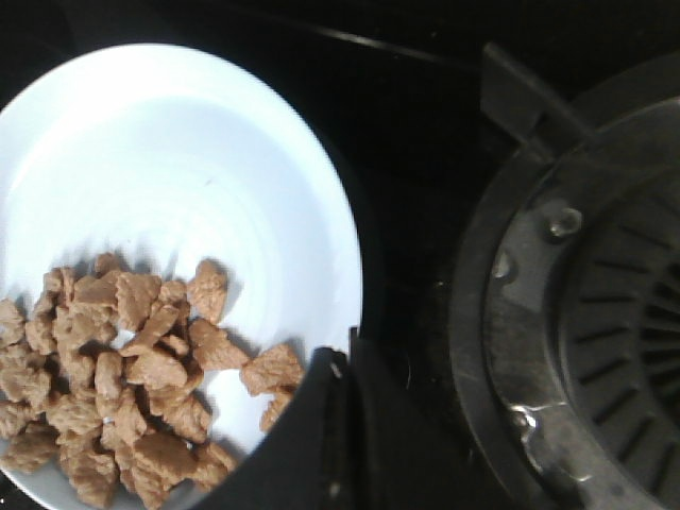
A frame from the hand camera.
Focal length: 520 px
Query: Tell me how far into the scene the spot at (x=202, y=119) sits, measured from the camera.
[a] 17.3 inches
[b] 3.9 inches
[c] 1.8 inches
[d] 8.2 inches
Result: d
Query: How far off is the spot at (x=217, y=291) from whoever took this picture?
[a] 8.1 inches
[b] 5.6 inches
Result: a
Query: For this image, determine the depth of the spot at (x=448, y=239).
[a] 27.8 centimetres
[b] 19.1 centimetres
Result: b
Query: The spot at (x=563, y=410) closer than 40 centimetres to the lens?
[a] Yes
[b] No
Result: a
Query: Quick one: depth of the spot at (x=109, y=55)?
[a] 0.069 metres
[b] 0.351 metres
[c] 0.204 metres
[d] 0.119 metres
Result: c
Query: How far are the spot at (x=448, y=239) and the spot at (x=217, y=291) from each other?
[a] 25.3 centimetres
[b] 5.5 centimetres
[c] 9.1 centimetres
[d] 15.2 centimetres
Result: c
